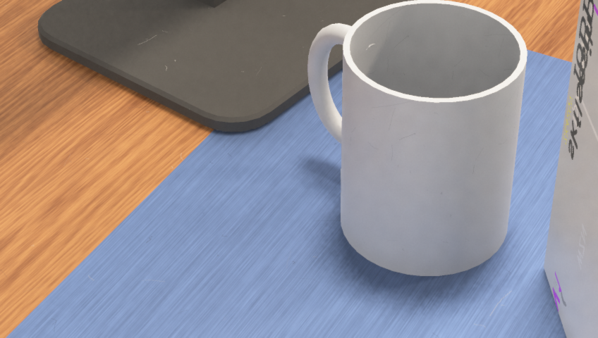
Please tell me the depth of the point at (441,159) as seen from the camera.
617mm.
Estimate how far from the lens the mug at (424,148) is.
Depth: 614mm.
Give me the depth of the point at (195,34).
Somewhere near 806mm.
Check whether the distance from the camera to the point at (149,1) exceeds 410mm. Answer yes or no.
yes
